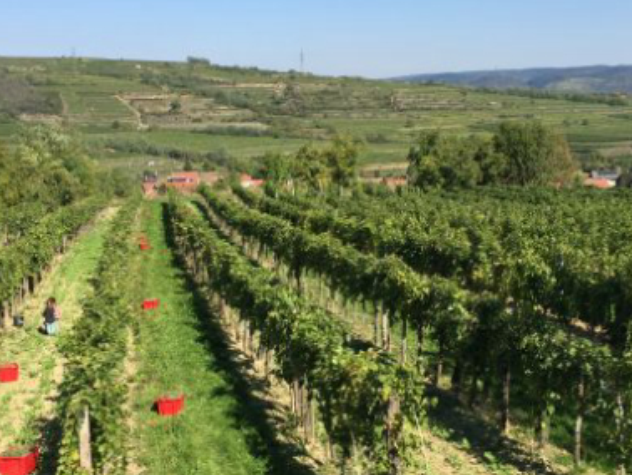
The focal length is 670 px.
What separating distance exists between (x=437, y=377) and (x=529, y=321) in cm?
362

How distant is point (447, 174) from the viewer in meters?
67.0

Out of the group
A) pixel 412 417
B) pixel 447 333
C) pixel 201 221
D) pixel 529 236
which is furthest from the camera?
pixel 201 221

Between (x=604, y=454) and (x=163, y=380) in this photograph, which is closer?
(x=604, y=454)

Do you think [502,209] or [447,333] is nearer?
[447,333]

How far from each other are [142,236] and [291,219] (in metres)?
10.9

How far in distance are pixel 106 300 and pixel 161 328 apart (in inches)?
182

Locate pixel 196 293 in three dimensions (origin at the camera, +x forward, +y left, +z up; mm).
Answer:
(28822, 5049, -2413)

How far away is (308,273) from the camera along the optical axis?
2743 centimetres

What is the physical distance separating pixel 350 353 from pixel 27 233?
24.5 m

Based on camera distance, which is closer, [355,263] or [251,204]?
[355,263]

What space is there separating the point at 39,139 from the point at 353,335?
5639cm

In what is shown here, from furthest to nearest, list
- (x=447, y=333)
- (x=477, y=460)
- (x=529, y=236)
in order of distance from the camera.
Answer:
(x=529, y=236), (x=447, y=333), (x=477, y=460)

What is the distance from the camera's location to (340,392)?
35.6 ft

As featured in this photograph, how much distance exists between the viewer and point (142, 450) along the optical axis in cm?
1337

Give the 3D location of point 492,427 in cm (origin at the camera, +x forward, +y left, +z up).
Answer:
(1459, -394, -423)

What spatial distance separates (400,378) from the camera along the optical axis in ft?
33.7

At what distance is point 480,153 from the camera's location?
229 feet

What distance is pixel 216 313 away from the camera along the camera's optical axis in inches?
1004

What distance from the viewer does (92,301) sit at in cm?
1796

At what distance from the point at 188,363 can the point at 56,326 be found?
5744mm

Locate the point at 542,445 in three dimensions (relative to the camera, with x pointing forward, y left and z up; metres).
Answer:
(13.02, -4.54, -4.17)

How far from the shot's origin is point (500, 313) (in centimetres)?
1457
